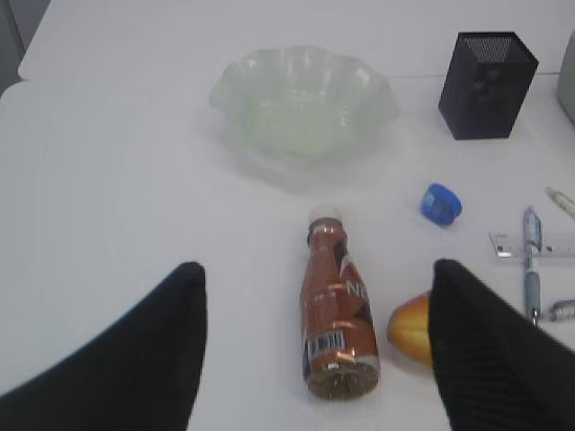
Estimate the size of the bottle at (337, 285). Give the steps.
Actual size ≈ 16.6 cm
Edges: (334, 207), (342, 399)
Size in pixels = √((342 − 334)² + (399 − 207)²) = 192 px
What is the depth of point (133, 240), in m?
0.492
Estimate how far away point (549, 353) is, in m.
0.080
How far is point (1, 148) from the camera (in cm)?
57.1
